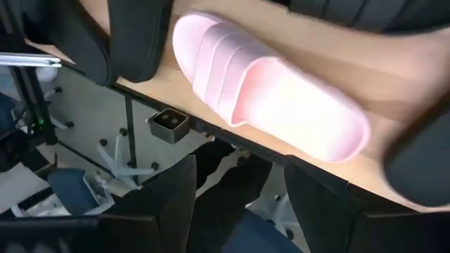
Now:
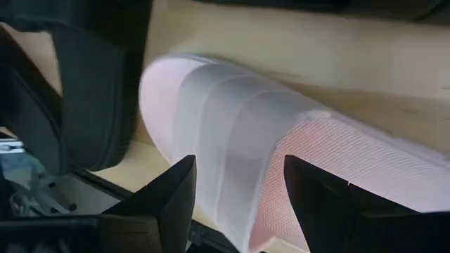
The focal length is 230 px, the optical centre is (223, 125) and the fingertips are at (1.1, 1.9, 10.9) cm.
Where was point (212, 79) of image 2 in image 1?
[222, 33]
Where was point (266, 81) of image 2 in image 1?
[250, 37]
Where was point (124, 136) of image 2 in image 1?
[157, 61]
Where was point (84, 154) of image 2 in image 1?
[128, 71]
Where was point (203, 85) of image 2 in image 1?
[217, 36]
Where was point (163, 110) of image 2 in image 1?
[188, 47]
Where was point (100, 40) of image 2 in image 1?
out of view
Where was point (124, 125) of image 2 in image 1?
[157, 54]
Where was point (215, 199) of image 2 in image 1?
[217, 99]
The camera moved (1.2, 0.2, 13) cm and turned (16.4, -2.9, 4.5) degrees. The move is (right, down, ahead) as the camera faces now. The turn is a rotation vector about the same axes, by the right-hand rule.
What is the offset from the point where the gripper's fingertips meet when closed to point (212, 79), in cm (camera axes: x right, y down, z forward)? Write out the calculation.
Match in image 1: (222, 33)
Lens distortion: small
Without the rotation = (222, 33) rotated by (-16.4, 2.9, -4.5) degrees = (229, 103)
Disparity in y = 103 - 79 = 24 px
Pixels from centre = 103 - 125 = -22 px
Depth = (focal length * move down - pixels from centre * move ahead) / disparity = (230 * 0.2 - (-22) * 13) / 24 = (46 - (-286)) / 24 = 332 / 24 = 13.8 cm
Right of the camera = (x - centre x) * depth / focal length = (212 - 223) * 13.8 / 230 = -0.7 cm
Down from the camera = (y - centre y) * depth / focal length = (79 - 125) * 13.8 / 230 = -2.8 cm
From the fingertips = (right, down, depth) - fingertips = (-0.7, -2.8, 13.8) - (1.1, 1.9, 10.9) = (-1.8, -4.7, 2.9) cm
If I closed now, would that point be between the fingertips? no
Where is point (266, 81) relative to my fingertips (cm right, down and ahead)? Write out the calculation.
Match in image 1: (250, 37)
Lens distortion: small
Without the rotation = (250, 37) rotated by (-16.4, 2.9, -4.5) degrees = (256, 104)
Disparity in y = 104 - 81 = 23 px
Pixels from centre = 104 - 125 = -21 px
Depth = (focal length * move down - pixels from centre * move ahead) / disparity = (230 * 0.2 - (-21) * 13) / 23 = (46 - (-273)) / 23 = 319 / 23 = 13.9 cm
Right of the camera = (x - centre x) * depth / focal length = (266 - 223) * 13.9 / 230 = 2.6 cm
Down from the camera = (y - centre y) * depth / focal length = (81 - 125) * 13.9 / 230 = -2.7 cm
From the fingertips = (right, down, depth) - fingertips = (2.6, -2.7, 13.9) - (1.1, 1.9, 10.9) = (1.5, -4.6, 3.0) cm
If I closed now, would that point be between the fingertips? no
